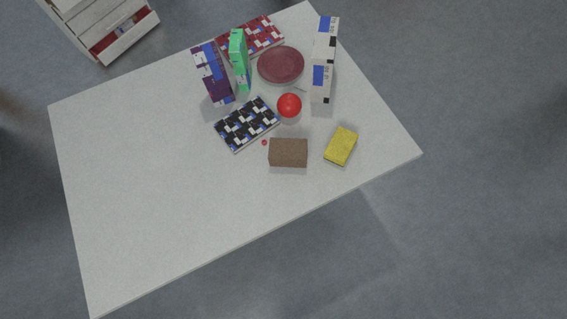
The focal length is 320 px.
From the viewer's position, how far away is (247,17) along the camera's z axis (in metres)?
2.184

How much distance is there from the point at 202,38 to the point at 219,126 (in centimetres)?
136.4

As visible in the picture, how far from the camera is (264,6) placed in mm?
2214

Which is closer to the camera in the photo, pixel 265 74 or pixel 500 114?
pixel 265 74

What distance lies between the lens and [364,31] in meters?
2.065

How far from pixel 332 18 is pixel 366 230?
1018 millimetres

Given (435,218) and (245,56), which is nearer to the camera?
(245,56)

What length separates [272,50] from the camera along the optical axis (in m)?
1.123

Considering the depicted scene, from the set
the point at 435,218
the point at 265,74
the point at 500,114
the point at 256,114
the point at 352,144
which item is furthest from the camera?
the point at 500,114

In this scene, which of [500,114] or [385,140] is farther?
[500,114]

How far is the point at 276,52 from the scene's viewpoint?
3.683 ft

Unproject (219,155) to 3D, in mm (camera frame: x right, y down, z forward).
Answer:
(-197, -13, 984)

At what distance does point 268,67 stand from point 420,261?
1108mm

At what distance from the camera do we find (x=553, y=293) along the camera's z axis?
1393 millimetres

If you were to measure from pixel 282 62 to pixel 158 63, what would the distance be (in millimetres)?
445

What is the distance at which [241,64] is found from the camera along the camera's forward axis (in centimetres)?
95.3

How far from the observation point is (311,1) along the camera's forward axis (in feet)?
7.238

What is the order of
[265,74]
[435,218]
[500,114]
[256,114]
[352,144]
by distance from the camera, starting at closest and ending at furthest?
[352,144] < [256,114] < [265,74] < [435,218] < [500,114]

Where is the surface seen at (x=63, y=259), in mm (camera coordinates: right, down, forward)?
(-1089, 493, 1591)

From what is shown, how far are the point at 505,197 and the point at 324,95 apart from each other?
1.187 m

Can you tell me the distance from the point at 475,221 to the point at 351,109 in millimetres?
985

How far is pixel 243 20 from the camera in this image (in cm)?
217.3

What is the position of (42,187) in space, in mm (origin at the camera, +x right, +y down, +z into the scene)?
(-1321, 154, 1758)
